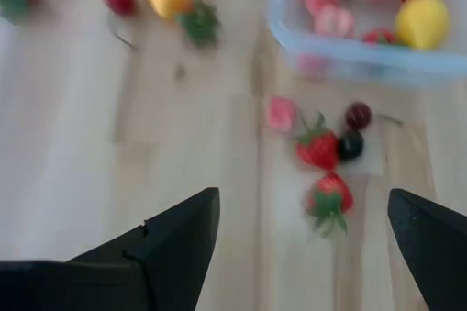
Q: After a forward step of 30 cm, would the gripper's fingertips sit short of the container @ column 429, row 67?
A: No
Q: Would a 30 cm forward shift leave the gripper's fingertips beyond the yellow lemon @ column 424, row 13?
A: Yes
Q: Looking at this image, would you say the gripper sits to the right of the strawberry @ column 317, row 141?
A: No
